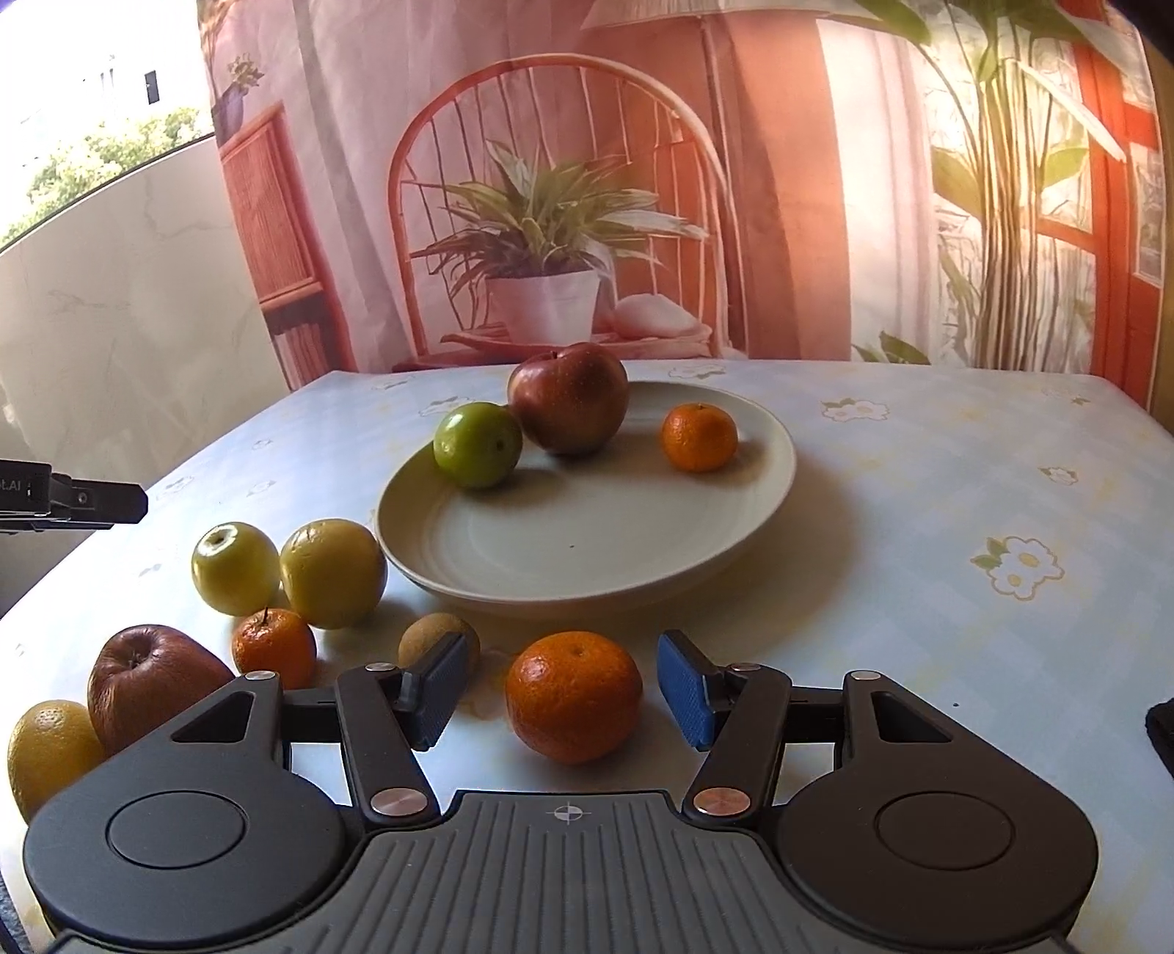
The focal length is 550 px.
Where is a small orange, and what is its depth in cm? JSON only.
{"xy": [698, 438], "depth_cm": 25.7}
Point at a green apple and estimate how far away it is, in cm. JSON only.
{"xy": [478, 444], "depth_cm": 28.5}
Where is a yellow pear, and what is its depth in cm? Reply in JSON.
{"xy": [334, 573], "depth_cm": 20.8}
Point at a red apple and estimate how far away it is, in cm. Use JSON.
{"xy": [569, 396], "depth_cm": 29.2}
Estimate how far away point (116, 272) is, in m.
0.737
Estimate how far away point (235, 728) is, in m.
0.073
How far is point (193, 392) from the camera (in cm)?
91.6
